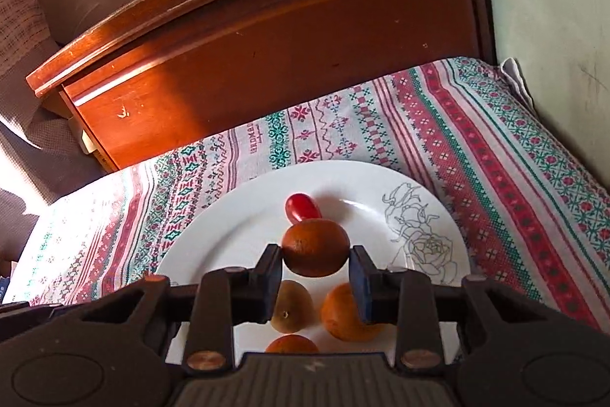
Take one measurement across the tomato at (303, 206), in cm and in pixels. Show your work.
Actual size ≈ 2.1 cm
Endpoints: (285, 210), (315, 204)
Size in pixels = √((315 - 285)² + (210 - 204)²) = 31 px
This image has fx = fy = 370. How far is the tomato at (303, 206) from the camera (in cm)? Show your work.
Distance = focal length · actual size / size in pixels = 370 · 2.1 / 31 = 25.1 cm
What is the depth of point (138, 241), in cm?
29.4
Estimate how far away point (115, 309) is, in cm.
7.3
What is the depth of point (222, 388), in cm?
4.9
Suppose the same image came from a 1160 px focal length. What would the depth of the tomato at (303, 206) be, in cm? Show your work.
Distance = focal length · actual size / size in pixels = 1160 · 2.1 / 31 = 78.6 cm
